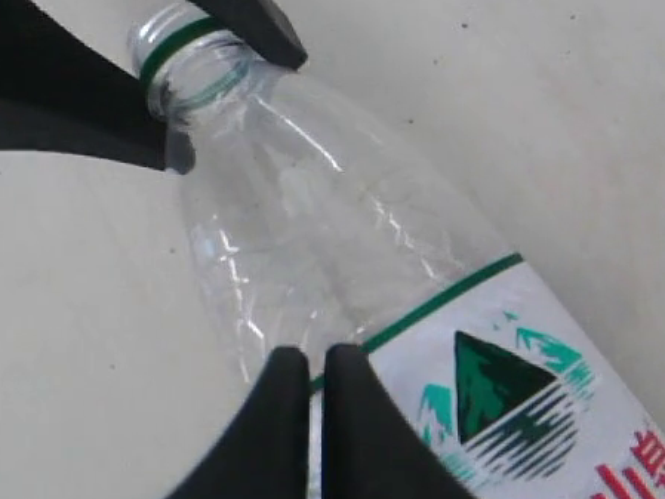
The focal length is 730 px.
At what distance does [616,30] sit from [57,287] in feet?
0.582

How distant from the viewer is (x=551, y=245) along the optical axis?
182mm

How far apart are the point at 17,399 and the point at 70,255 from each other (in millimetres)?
47

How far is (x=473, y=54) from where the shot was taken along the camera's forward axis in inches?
7.58

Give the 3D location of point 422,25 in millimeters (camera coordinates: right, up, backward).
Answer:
(25, 62, -198)

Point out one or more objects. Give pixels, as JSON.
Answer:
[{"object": "bottle", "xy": [336, 236]}]

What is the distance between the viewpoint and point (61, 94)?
14.9cm

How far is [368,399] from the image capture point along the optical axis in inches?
3.88

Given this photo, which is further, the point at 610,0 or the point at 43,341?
the point at 43,341

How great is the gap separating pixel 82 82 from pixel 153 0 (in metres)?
0.084

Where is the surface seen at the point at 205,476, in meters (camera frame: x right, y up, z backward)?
(-0.014, -0.024, -0.079)

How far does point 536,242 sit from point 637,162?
0.099ft

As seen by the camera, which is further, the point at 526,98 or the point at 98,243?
the point at 98,243

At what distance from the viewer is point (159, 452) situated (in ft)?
0.697

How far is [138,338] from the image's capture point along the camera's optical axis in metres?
0.218

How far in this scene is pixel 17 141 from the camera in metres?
0.147

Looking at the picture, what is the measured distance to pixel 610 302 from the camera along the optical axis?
17.7 cm
